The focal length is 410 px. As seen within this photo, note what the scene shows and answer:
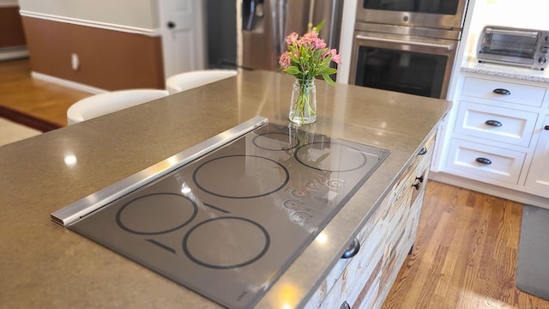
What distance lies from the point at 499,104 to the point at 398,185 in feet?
5.59

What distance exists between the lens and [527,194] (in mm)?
2768

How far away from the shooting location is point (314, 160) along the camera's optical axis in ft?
4.00

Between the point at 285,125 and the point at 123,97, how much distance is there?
776 mm

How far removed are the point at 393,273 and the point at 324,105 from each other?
0.77 meters

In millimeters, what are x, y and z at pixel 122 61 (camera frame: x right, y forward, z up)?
(-1645, 4387, 1006)

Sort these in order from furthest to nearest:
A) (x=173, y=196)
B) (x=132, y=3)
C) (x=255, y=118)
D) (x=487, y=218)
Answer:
1. (x=132, y=3)
2. (x=487, y=218)
3. (x=255, y=118)
4. (x=173, y=196)

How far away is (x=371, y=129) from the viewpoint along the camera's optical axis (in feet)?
4.84

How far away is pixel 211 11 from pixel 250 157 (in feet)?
11.4

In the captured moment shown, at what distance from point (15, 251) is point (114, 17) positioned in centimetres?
401

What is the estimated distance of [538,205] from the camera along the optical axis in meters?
2.76

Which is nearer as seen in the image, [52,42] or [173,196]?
[173,196]

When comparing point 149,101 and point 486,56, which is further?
point 486,56

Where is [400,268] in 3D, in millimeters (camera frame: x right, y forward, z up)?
(591, 1908, -534)

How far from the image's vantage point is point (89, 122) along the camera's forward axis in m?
1.43

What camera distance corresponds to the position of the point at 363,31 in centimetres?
285

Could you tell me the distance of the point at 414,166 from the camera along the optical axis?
61.8 inches

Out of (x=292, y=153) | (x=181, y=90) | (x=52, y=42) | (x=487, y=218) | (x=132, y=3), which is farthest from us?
(x=52, y=42)

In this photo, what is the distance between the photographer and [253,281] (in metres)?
0.71

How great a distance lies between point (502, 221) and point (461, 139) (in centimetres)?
60

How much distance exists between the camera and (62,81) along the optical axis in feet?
16.6

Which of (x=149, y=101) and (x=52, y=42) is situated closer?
(x=149, y=101)

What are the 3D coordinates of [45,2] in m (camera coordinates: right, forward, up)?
(-2.68, 4.75, 1.78)
